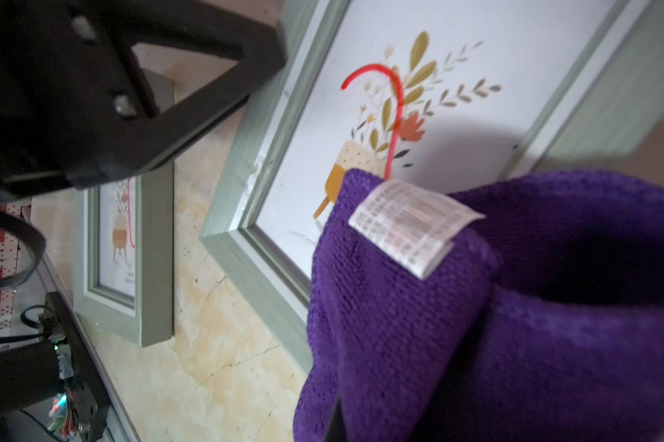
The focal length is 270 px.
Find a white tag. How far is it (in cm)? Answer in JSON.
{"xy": [411, 219], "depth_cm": 6.9}
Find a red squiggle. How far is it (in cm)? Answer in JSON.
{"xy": [379, 68], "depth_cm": 11.9}
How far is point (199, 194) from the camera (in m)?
0.198
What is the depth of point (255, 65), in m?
0.121
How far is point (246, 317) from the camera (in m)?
0.175
